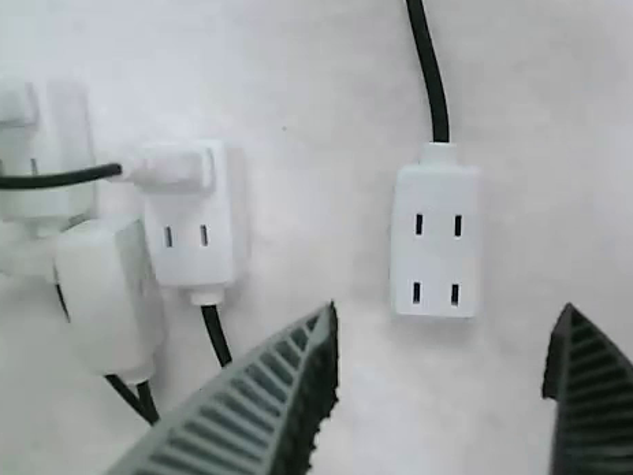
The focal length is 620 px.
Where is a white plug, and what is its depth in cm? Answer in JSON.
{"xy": [436, 206], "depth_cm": 18.7}
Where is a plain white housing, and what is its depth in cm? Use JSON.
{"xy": [108, 285], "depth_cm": 18.4}
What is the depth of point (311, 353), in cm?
11.4
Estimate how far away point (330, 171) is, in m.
0.188
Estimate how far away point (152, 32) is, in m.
0.179
